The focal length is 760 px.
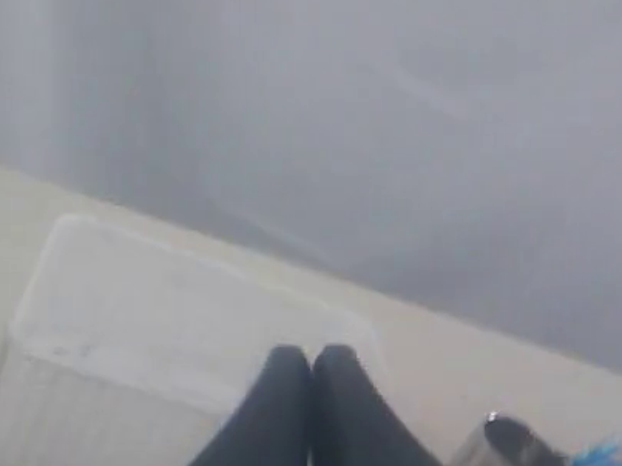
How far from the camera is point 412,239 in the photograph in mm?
821

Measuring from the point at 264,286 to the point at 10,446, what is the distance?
0.182 m

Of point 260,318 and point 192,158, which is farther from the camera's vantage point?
point 192,158

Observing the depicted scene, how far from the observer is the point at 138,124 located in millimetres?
694

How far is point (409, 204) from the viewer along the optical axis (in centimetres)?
79.5

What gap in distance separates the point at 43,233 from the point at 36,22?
0.615 feet

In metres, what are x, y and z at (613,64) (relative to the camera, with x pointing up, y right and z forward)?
(0.166, 0.297, 0.745)

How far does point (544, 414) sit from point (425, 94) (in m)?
0.320

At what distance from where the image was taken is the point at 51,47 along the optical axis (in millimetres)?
643

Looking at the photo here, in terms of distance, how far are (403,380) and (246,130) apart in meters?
0.271

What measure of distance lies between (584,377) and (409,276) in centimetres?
21.2

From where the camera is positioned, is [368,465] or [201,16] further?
[201,16]

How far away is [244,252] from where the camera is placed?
69.6 cm

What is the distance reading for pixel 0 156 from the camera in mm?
688

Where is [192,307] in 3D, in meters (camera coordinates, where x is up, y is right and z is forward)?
(-0.049, -0.078, 0.499)

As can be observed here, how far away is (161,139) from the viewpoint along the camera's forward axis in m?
0.707

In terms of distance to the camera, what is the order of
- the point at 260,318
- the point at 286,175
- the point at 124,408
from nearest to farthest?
1. the point at 124,408
2. the point at 260,318
3. the point at 286,175

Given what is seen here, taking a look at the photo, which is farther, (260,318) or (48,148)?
(48,148)

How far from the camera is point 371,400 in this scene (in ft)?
0.312

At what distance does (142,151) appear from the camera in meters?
0.710

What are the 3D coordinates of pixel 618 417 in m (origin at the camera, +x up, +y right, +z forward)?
(-0.184, 0.308, 0.770)

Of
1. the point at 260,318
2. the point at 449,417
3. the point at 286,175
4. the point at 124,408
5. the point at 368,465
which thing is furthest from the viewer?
the point at 286,175

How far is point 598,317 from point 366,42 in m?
0.472
